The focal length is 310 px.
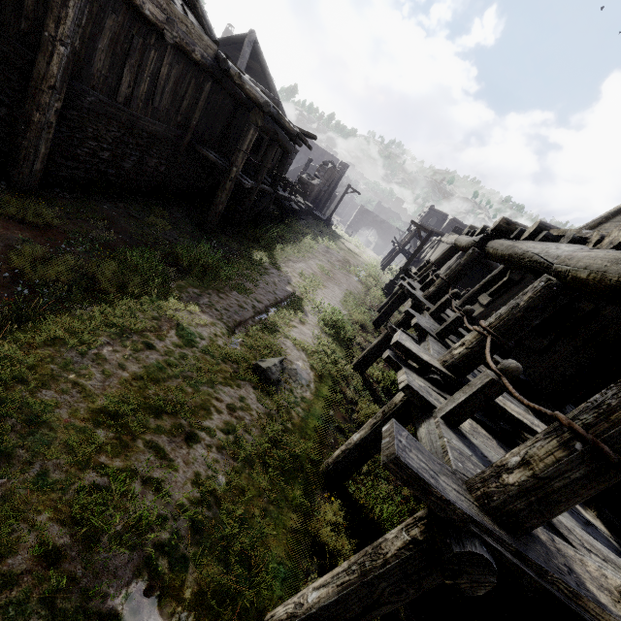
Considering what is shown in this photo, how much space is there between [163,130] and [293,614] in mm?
12183

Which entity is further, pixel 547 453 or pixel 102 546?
pixel 102 546

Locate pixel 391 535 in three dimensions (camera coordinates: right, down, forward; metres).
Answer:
(0.67, 1.86, 2.57)

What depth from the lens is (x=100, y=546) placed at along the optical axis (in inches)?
109

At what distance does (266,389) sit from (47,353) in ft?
11.3

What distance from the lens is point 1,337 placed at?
4074mm

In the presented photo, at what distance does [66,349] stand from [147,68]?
832 centimetres

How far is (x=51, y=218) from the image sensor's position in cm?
665

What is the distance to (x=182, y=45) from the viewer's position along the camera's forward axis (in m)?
8.92

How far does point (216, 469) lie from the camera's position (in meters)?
4.06

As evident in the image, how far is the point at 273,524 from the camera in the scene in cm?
403

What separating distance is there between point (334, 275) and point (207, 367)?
11984 mm

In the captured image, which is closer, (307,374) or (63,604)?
(63,604)

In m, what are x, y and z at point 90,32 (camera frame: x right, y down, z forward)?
(-4.84, -6.12, 6.83)

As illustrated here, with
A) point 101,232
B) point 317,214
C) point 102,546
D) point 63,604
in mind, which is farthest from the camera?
point 317,214

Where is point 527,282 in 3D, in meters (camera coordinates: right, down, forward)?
(6.78, -0.86, 9.71)

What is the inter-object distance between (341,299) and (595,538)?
36.3 feet

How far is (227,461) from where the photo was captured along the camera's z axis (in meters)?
4.21

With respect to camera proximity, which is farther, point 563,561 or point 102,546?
point 102,546

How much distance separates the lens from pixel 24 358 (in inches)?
153

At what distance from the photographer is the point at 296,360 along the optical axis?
756 cm

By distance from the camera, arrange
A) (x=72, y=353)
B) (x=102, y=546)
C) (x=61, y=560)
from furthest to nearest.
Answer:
(x=72, y=353) → (x=102, y=546) → (x=61, y=560)

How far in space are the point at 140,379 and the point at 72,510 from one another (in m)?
1.91
